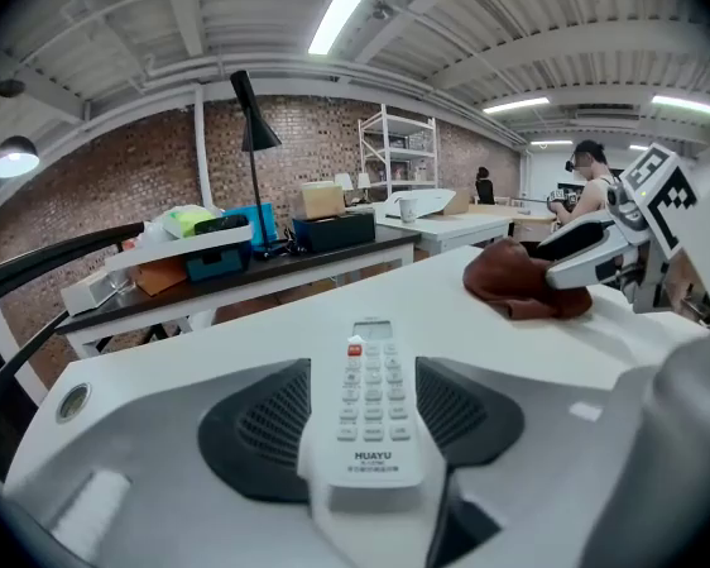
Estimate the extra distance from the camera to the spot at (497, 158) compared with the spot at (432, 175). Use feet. Looks like 3.2 ft.
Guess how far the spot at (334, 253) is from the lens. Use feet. Roughly 1.6 ft.
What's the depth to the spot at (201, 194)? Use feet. It's roughly 6.0 ft from the lens.
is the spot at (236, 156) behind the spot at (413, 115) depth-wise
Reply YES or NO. NO
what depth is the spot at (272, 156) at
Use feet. I'd say 6.6 ft.
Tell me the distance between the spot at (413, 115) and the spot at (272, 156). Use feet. ~8.5 ft
